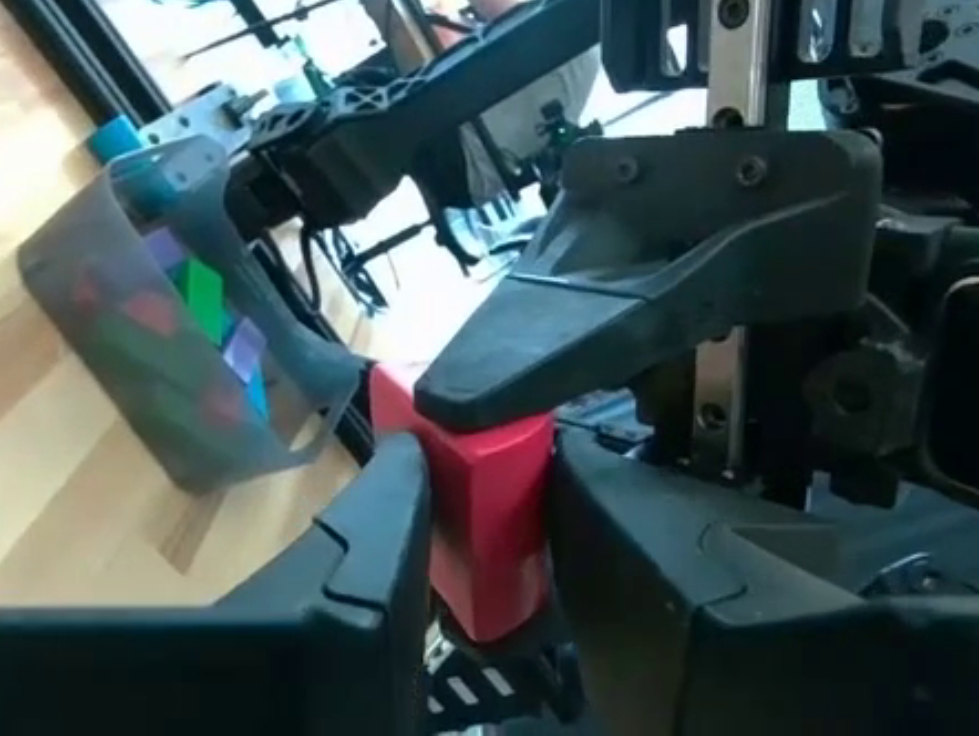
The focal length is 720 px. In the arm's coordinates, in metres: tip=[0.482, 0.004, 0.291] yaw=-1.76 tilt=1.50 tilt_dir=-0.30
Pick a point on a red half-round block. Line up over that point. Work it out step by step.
Red half-round block: pixel (492, 462)
Where the gripper would land: (485, 470)
Offset right in the picture ≈ -0.010 m
Offset up in the picture ≈ -0.014 m
Picture right, in the arm's axes = (cos(yaw), sin(yaw)) = (cos(-1.76), sin(-1.76)) = (-0.188, -0.982)
Picture up, in the arm's axes = (-sin(yaw), cos(yaw)) = (0.982, -0.188)
Move = offset right × picture right + offset up × picture up = -0.010 × (-0.188, -0.982) + (-0.014) × (0.982, -0.188) = (-0.012, 0.012) m
New position = tip + move = (0.482, 0.004) + (-0.012, 0.012) = (0.470, 0.016) m
Length of the move = √((-0.012)² + 0.012²) = 0.017 m
Lined up before the move (within 0.02 m)? 0.017 < 0.02, so yes
